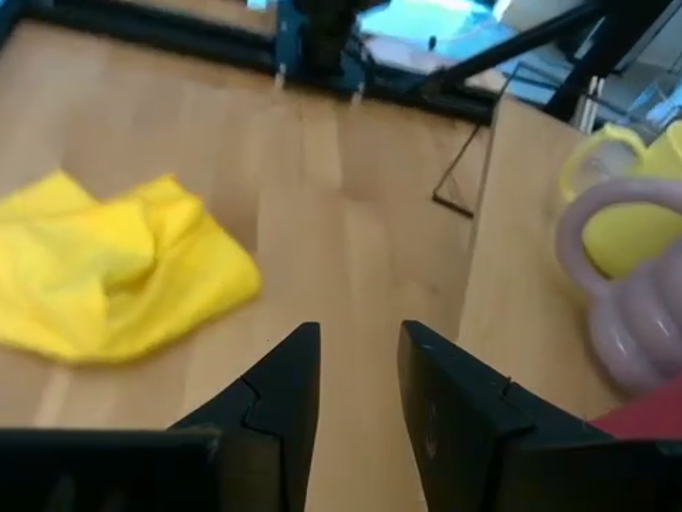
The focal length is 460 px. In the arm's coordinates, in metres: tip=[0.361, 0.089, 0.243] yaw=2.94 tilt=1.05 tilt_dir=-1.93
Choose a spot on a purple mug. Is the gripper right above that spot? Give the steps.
Purple mug: at (669, 286)
Going straight down, the gripper lands: below the image
Error right in the image ≈ 0.186 m
Error up in the image ≈ 0.081 m
Image right, in the arm's axes = (cos(yaw), sin(yaw)) = (cos(2.94), sin(2.94)) = (-0.980, 0.200)
Image up, in the arm's axes = (-sin(yaw), cos(yaw)) = (-0.200, -0.980)
Move = error right × image right + error up × image up = 0.186 × (-0.980, 0.200) + 0.081 × (-0.200, -0.980) = (-0.198, -0.042) m
Goal = tip + move = (0.361, 0.089) + (-0.198, -0.042) = (0.163, 0.047) m
Distance to move = √((-0.198)² + (-0.042)²) = 0.202 m
Lined up (within 0.02 m)? 0.202 ≥ 0.02, so no
